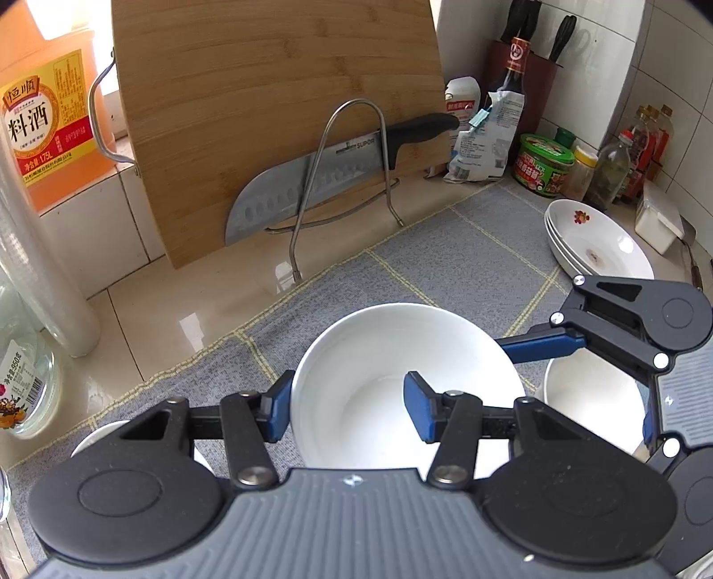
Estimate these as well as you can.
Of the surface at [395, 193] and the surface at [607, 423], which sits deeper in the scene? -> surface at [395, 193]
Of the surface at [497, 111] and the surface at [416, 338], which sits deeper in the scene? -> surface at [497, 111]
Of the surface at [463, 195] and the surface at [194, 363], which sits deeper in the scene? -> surface at [463, 195]
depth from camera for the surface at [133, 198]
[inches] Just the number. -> 9.6
